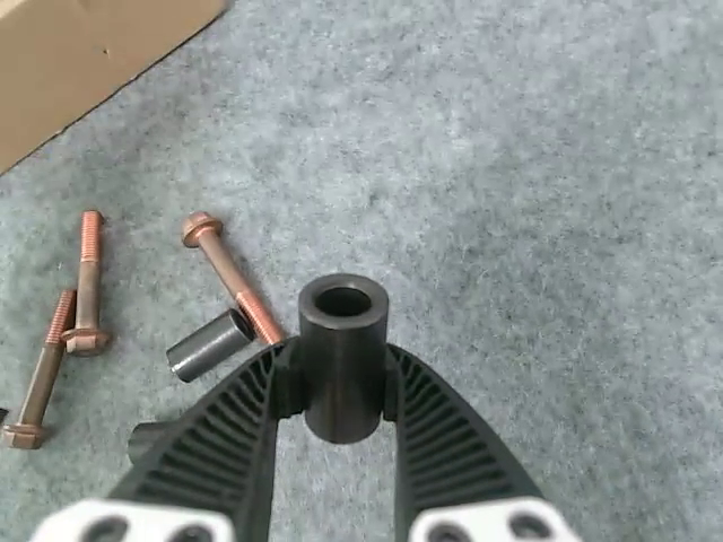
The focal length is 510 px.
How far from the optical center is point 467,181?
238 millimetres

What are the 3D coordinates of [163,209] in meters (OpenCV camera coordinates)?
(-0.108, -0.032, 0.263)

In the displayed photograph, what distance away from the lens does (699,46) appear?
0.778 ft

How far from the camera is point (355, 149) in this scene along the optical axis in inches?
9.95

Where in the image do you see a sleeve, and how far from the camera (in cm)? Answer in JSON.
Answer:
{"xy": [342, 333], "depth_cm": 10.8}

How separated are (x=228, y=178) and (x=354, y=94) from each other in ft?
0.255

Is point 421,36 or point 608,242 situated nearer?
point 608,242

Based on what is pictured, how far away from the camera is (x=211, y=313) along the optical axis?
9.52 inches

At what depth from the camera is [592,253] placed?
219 millimetres

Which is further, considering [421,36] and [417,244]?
[421,36]

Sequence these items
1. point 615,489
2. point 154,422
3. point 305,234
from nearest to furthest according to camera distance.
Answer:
1. point 615,489
2. point 154,422
3. point 305,234

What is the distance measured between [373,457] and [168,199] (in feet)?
0.539

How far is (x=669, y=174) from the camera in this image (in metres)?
0.223

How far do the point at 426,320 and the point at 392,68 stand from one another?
13.2cm

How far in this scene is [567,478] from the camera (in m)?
0.197

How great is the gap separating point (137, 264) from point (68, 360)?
5.6 centimetres

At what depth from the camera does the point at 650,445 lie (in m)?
0.195

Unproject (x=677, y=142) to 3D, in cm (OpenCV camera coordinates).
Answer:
(13.5, -5.7, 22.7)
